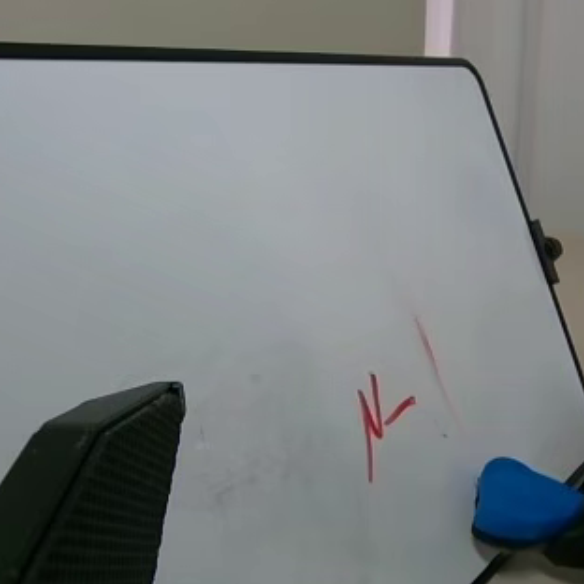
If you were aiming the camera, would you swing it right or left to put the blue eraser dead centre? -> right
If this picture were projected onto a screen, which side would the blue eraser be on for the audience in front: right or left? -> right
